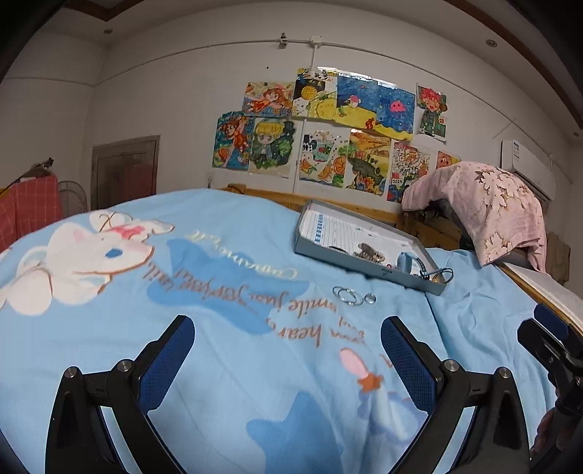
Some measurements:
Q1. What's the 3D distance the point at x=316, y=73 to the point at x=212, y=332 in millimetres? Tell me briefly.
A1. Around 1454 mm, point to point.

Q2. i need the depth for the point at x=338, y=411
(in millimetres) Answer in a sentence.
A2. It's 148 mm away.

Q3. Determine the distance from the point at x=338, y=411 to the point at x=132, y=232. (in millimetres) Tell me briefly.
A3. roughly 371 mm

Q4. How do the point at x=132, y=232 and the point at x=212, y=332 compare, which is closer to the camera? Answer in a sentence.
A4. The point at x=212, y=332 is closer.

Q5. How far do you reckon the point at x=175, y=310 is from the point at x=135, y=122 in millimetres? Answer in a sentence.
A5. The distance is about 1858 mm.

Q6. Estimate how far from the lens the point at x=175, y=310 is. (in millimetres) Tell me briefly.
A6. Depth: 210 mm.

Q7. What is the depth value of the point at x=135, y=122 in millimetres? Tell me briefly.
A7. Roughly 1236 mm.

